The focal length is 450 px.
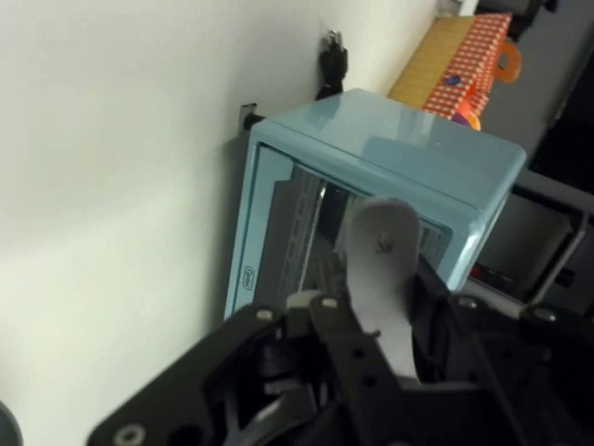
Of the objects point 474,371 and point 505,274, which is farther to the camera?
point 505,274

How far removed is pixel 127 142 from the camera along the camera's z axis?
27.5cm

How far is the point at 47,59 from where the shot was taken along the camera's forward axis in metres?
0.21

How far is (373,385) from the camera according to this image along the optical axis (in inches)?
3.47

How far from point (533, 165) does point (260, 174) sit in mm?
3291

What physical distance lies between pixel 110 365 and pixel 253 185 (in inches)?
7.48

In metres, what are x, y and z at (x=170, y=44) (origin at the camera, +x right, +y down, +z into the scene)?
(-0.075, -0.106, 0.268)

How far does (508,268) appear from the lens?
330.8 centimetres

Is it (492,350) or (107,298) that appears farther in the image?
(107,298)

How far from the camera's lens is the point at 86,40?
222mm

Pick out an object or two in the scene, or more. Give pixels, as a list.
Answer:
- light blue oven [382, 155]

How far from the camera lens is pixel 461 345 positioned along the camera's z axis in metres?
0.12

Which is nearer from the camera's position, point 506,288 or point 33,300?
point 33,300

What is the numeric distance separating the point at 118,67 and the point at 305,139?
13.2 cm

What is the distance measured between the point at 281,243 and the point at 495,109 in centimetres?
333.5

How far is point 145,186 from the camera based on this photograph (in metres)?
0.31

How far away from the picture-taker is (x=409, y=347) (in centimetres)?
15.6

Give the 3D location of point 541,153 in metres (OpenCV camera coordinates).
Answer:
(1.667, -0.475, 3.143)
